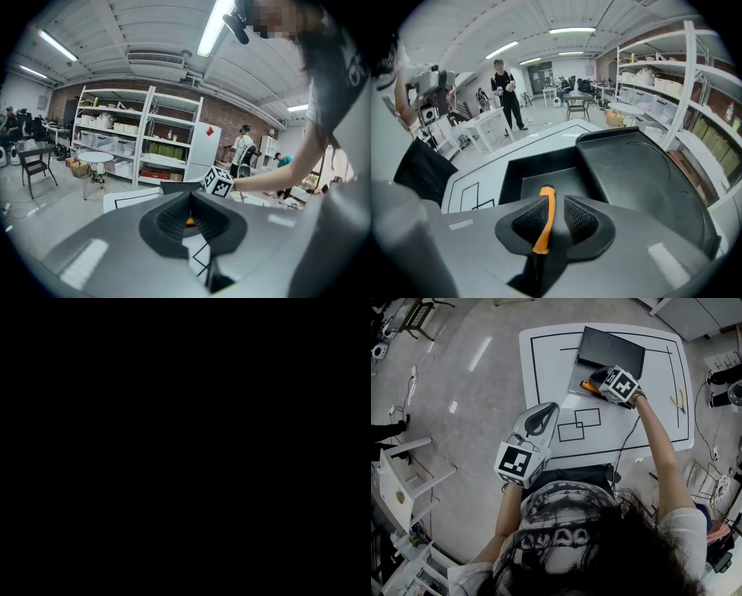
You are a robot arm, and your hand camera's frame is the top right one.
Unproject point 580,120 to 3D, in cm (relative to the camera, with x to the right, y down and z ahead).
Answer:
(11.2, -13.2, 36.7)

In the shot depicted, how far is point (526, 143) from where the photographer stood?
289mm

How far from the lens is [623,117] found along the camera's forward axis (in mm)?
1728

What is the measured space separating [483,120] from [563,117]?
2.055 m

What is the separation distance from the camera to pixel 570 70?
449.6 cm

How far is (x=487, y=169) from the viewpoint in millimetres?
225

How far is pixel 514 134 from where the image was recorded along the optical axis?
2176 mm

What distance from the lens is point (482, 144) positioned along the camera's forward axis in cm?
202.7

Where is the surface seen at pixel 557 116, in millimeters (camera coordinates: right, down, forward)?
(67, -1099, 2712)

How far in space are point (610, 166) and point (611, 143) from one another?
0.046 m

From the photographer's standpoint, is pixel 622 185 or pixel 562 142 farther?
pixel 562 142

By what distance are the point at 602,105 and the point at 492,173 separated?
3.584 metres

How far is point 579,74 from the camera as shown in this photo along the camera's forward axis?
4.605m

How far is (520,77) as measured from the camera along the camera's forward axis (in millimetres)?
4438

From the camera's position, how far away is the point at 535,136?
31.3cm

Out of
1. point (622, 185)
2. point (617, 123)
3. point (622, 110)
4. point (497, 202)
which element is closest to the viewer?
point (622, 185)

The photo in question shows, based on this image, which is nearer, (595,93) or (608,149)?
(608,149)

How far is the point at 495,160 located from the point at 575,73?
680.3cm

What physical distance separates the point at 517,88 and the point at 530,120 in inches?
137.47

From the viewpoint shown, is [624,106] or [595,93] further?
[595,93]

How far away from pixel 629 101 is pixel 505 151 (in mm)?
2338

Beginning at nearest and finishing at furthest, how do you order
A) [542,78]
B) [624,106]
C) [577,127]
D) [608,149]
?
[608,149] < [577,127] < [624,106] < [542,78]

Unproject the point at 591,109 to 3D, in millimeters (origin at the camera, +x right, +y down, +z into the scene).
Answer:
(1301, -1475, 2896)
